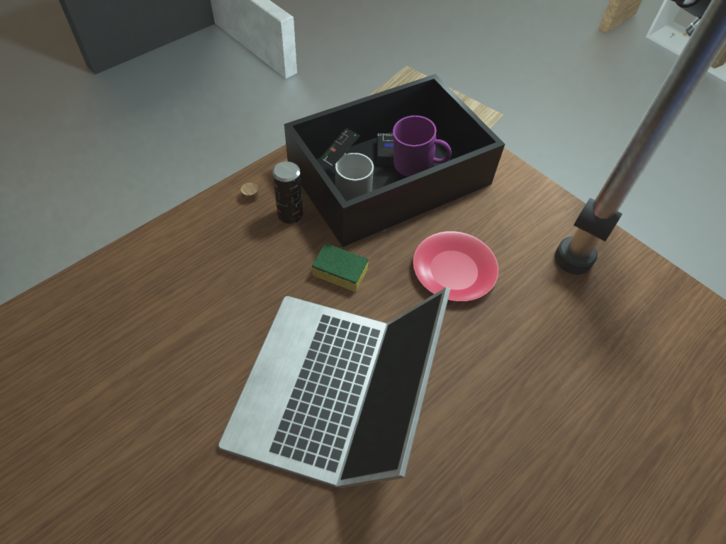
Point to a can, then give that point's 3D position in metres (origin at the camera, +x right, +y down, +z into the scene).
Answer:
(288, 192), at (-0.145, -0.154, 1.068)

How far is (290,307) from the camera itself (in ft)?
3.37

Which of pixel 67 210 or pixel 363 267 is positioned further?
pixel 67 210

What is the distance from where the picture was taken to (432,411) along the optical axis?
0.94 metres

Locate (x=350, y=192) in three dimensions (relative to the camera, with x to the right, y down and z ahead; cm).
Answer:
(-2.6, -16.5, 114.5)

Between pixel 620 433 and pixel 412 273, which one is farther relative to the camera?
pixel 412 273

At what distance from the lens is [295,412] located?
91.3cm

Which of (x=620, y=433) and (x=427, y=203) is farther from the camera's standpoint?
(x=427, y=203)

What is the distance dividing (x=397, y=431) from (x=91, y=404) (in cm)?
52.1

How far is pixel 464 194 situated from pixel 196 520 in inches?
32.08

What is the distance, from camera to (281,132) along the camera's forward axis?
2217 millimetres

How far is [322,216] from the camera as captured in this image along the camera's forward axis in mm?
1165

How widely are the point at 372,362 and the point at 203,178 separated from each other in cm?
134.7

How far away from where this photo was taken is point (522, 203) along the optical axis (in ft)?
3.98

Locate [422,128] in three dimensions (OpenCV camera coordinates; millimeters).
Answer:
(127, -309, 1187)

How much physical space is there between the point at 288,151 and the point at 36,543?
2.718ft

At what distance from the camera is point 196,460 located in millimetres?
874

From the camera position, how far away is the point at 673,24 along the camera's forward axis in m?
2.76
